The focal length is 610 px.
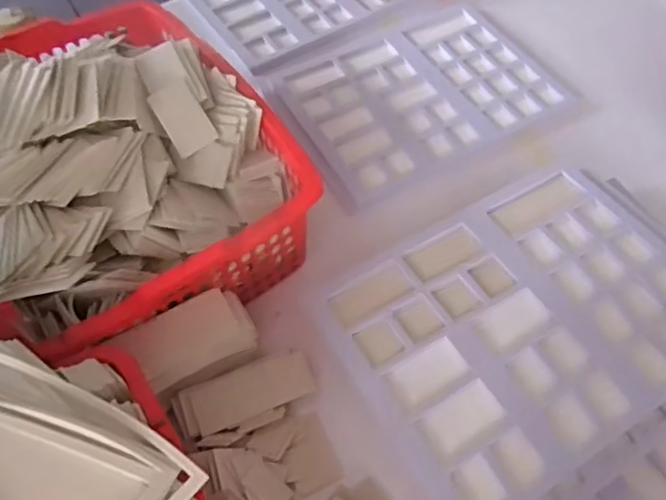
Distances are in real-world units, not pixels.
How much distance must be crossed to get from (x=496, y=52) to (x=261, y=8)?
46.8 centimetres

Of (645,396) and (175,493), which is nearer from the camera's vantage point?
(175,493)

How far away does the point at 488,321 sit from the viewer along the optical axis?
701 millimetres

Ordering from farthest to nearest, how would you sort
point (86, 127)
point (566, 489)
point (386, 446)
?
point (86, 127) > point (386, 446) > point (566, 489)

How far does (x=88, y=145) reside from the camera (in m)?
0.755

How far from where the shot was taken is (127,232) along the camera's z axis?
73.9 centimetres

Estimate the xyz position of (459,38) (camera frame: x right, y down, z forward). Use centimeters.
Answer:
(23.6, -39.0, 111.1)

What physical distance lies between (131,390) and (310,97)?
0.644 meters

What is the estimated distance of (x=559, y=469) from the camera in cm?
59.3

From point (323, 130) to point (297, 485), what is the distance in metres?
0.565

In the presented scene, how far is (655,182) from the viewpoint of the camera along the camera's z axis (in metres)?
0.885

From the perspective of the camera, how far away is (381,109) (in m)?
1.039

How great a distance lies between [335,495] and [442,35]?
2.741ft

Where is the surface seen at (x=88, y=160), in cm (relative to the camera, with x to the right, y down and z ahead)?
(-27.1, -10.1, 74.8)

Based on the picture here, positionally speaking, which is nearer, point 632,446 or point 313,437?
point 632,446

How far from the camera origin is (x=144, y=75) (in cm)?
84.6

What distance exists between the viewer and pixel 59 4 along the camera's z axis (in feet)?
7.245

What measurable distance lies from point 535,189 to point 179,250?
468 millimetres

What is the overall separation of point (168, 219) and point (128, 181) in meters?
0.061

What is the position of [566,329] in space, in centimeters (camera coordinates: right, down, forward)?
(27.3, 9.3, 68.1)

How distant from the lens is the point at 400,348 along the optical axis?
2.292 feet

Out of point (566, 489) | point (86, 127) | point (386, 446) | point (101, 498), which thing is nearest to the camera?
point (101, 498)

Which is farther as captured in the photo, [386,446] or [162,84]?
[162,84]
